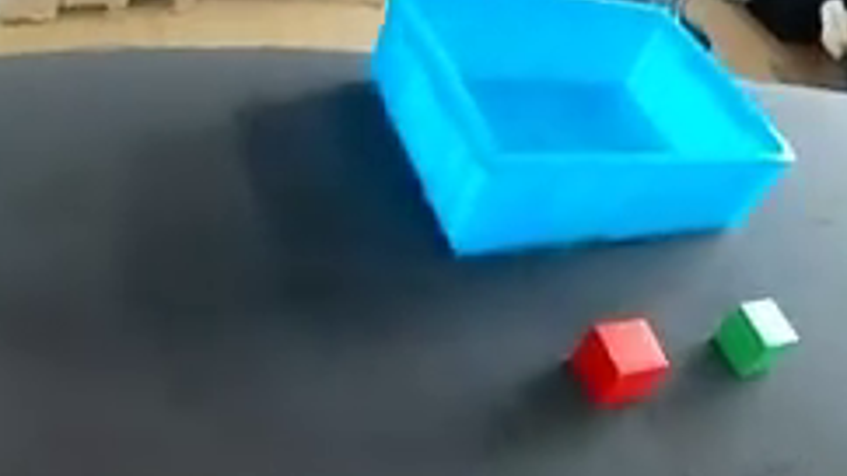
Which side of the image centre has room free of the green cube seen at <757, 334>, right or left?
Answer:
Left.
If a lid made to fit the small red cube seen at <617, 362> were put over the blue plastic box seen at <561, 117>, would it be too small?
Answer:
Yes.
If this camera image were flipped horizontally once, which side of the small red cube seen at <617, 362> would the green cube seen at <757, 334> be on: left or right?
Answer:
Left.
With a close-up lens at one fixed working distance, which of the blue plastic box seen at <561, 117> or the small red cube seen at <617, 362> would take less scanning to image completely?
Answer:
The small red cube.
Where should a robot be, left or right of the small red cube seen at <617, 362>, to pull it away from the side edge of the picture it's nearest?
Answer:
Left.
